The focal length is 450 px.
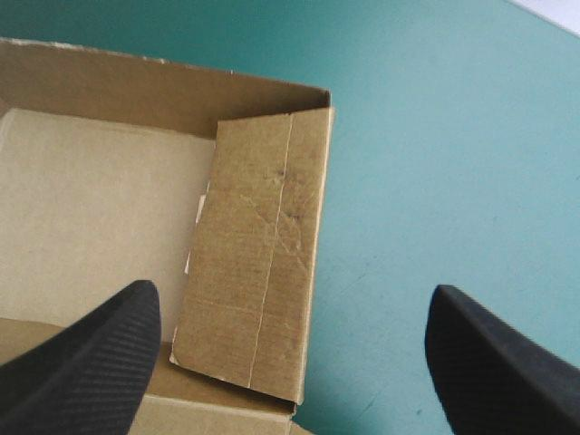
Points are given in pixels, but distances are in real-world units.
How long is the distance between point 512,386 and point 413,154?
1.077 ft

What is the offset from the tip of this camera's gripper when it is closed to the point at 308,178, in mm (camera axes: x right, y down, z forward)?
(10, -43, 147)

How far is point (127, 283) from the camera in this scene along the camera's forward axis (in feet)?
1.163

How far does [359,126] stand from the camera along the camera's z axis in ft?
1.311

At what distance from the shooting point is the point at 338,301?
0.361 metres

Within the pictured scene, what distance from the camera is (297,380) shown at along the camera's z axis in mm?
229

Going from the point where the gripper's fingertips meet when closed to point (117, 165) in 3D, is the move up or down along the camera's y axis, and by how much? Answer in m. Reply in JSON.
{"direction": "up", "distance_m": 0.058}

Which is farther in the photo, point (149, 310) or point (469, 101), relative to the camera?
point (469, 101)

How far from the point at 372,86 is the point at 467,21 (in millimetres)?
115

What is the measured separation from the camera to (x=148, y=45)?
1.355ft

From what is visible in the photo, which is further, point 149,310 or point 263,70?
point 263,70

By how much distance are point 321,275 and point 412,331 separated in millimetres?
84

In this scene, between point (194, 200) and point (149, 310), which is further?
point (194, 200)

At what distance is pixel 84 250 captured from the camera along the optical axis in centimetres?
35.9

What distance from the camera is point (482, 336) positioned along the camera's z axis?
9.2cm

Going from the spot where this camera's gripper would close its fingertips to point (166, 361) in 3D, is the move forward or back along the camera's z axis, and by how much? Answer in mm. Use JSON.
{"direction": "forward", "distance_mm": 163}

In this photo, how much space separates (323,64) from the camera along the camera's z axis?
1.357 ft

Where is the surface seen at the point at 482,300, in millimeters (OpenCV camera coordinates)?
(156, 84, 363)

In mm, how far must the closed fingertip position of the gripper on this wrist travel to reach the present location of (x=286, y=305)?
128

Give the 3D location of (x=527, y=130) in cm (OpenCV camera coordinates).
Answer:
(21.1, -5.8, 40.0)

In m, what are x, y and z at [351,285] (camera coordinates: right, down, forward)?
(0.051, 0.072, 0.365)

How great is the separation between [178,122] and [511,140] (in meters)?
0.288

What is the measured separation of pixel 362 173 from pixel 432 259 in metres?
0.092

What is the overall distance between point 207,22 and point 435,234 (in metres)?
0.282

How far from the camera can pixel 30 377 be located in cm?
7.4
